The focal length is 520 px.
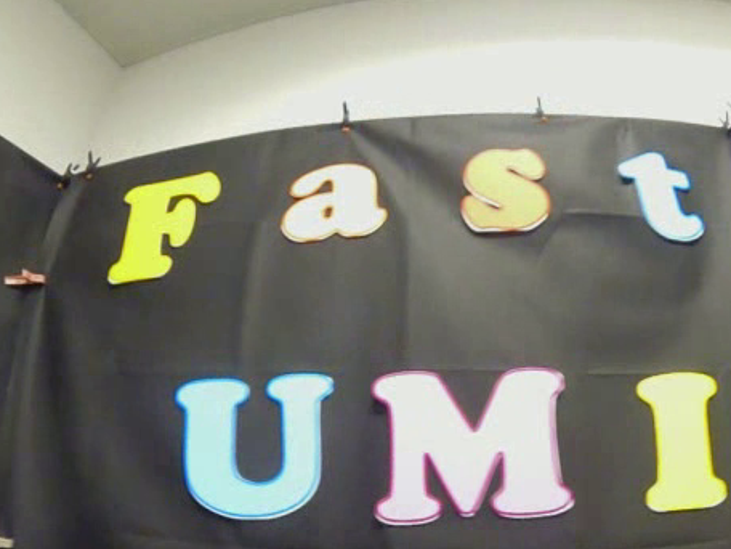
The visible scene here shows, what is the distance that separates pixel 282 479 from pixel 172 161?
1081 millimetres

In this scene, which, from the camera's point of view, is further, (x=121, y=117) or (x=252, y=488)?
(x=121, y=117)

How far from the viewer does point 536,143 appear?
125.7 centimetres

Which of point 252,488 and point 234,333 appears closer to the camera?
point 252,488

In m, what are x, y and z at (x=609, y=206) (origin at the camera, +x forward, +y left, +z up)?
(1.118, -0.550, 0.203)

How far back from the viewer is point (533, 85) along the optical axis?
1513 millimetres

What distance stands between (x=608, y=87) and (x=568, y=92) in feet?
0.465

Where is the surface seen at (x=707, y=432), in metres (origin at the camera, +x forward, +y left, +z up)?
(0.801, -0.650, -0.316)

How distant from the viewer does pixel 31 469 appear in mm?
991

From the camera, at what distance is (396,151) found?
4.291ft

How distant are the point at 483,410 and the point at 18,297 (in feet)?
4.132

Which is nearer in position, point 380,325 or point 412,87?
point 380,325

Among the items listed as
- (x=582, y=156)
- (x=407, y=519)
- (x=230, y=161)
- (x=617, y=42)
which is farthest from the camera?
(x=617, y=42)

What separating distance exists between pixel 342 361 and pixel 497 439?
34.5 centimetres

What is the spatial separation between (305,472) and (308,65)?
1714 mm

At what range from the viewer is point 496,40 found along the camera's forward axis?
1747 mm

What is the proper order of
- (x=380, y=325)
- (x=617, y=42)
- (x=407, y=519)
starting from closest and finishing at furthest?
1. (x=407, y=519)
2. (x=380, y=325)
3. (x=617, y=42)

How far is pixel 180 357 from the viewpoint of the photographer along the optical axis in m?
1.087

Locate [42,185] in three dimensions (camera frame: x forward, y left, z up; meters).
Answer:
(1.429, 1.023, 0.384)

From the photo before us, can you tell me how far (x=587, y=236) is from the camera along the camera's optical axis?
1082 millimetres

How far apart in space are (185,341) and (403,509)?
62.0 centimetres

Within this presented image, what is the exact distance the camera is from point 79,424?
104.4cm

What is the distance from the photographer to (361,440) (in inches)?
36.20
